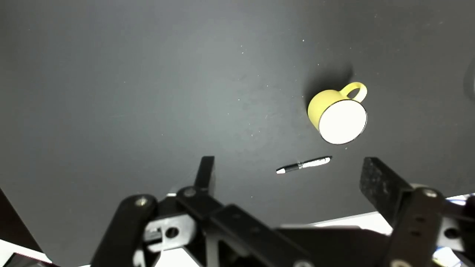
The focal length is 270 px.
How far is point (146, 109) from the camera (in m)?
0.568
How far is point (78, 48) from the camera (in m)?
0.506
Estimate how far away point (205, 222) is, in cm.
9.5
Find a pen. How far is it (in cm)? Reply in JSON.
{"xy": [304, 164], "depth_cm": 66.3}
